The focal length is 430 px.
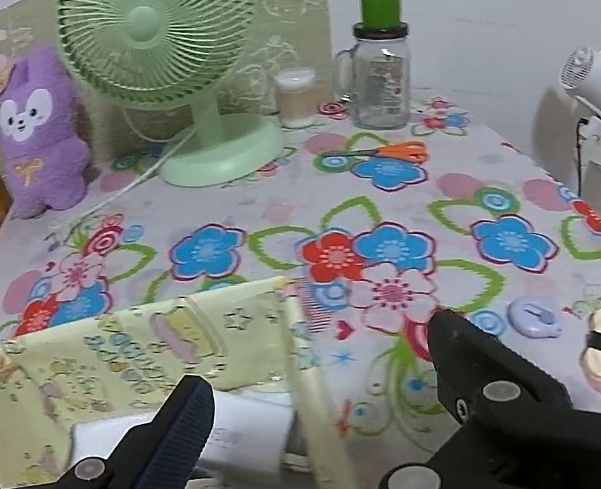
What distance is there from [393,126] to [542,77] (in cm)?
43.2

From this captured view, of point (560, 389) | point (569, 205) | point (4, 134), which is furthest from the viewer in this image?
point (4, 134)

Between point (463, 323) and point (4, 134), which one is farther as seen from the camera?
point (4, 134)

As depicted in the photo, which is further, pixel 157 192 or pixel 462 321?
pixel 157 192

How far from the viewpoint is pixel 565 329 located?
28.2 centimetres

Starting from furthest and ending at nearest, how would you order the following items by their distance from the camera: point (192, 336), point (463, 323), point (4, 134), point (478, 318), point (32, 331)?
1. point (4, 134)
2. point (32, 331)
3. point (478, 318)
4. point (192, 336)
5. point (463, 323)

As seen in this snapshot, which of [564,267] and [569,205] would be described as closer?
[564,267]

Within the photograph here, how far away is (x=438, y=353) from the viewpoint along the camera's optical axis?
0.108 m

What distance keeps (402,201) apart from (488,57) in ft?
1.493

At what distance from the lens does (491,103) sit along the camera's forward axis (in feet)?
2.447

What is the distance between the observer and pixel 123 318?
0.728 feet

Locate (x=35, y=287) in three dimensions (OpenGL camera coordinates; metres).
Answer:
(-0.294, -0.042, -0.411)

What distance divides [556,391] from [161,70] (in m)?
0.415

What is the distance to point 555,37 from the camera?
0.675m

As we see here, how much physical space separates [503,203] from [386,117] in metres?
0.210

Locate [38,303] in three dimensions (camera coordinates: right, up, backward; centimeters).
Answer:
(-27.6, -5.6, -39.0)

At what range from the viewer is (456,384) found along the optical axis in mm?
83

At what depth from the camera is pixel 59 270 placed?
42.7 cm

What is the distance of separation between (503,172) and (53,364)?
47.3 cm

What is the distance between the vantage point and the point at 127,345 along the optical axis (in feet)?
0.752

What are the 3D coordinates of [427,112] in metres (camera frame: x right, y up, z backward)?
(0.182, 0.196, -0.597)

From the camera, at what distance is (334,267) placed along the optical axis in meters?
0.371

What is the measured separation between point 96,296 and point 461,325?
14.61 inches
